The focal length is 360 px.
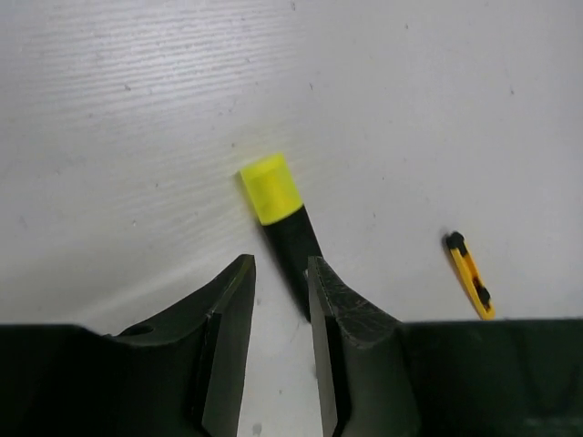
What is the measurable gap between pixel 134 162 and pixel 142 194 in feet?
0.05

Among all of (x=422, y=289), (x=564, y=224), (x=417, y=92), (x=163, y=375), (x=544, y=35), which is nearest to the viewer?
(x=163, y=375)

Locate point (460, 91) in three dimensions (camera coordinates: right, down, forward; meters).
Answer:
(0.125, -0.100, 0.266)

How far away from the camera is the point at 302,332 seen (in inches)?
8.96

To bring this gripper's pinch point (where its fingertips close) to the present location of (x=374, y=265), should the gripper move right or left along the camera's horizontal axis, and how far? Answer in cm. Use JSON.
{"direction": "right", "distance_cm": 6.2}

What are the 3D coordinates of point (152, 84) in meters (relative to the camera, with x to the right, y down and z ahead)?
(-0.068, -0.067, 0.171)

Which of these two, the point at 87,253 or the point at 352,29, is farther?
the point at 352,29

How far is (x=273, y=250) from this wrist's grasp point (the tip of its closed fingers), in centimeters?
6.2

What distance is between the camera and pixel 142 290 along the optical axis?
0.18m

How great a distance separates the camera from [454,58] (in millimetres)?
259

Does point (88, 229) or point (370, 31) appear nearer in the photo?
point (88, 229)

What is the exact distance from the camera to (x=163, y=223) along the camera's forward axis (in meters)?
0.18

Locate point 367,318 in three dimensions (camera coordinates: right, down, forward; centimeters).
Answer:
(1.7, 2.1, 8.1)

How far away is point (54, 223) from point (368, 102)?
7.41 inches

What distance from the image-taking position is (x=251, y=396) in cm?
21.6

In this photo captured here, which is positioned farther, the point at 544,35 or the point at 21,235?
the point at 544,35

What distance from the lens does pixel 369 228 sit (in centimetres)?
24.2

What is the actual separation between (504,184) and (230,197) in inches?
9.49

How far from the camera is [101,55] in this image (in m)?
0.16

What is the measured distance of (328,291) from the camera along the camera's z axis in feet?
0.33

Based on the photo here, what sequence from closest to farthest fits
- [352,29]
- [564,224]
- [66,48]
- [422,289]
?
1. [66,48]
2. [352,29]
3. [422,289]
4. [564,224]

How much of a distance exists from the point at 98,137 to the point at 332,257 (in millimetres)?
147

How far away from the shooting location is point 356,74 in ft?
0.73

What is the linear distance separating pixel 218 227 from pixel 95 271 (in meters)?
0.06

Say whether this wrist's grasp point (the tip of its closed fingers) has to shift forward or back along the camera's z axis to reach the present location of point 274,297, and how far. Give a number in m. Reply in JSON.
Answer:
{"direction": "forward", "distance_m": 0.066}

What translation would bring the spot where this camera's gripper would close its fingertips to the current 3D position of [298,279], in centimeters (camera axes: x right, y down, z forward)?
(0.8, 1.6, 5.7)

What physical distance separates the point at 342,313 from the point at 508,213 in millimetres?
290
